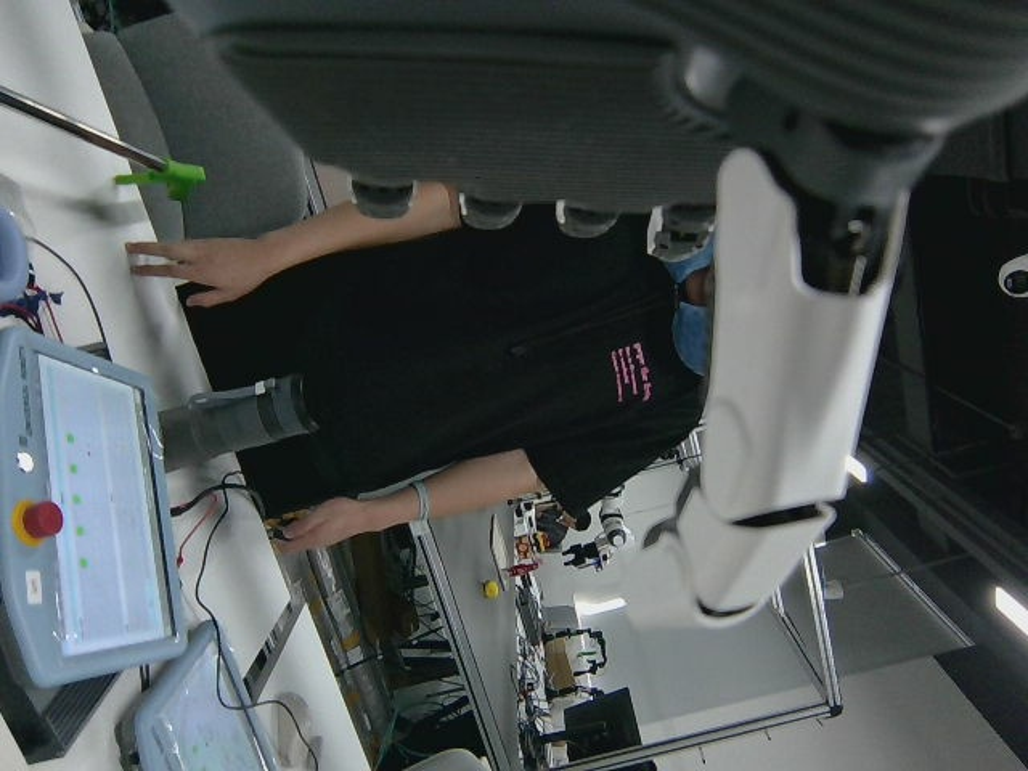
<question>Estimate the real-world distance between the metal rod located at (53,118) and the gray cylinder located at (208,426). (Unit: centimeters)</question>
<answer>about 40.6cm</answer>
